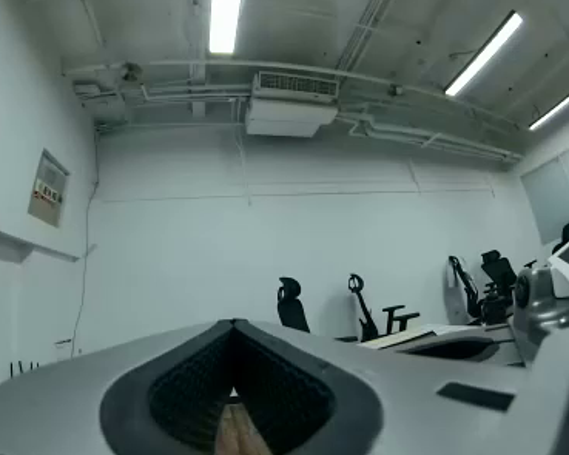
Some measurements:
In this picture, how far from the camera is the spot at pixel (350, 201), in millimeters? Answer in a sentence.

The camera is separated from the spot at pixel (350, 201) by 2792 millimeters.

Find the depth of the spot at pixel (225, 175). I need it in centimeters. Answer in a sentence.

The estimated depth of the spot at pixel (225, 175) from the camera is 240.5 centimeters.

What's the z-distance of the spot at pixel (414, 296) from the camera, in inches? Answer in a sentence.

The spot at pixel (414, 296) has a depth from the camera of 107.2 inches.

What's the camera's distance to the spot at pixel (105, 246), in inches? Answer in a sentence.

From where the picture was taken, the spot at pixel (105, 246) is about 72.1 inches away.

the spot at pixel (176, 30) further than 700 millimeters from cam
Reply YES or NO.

YES

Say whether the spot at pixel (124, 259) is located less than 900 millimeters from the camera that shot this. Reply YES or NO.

NO

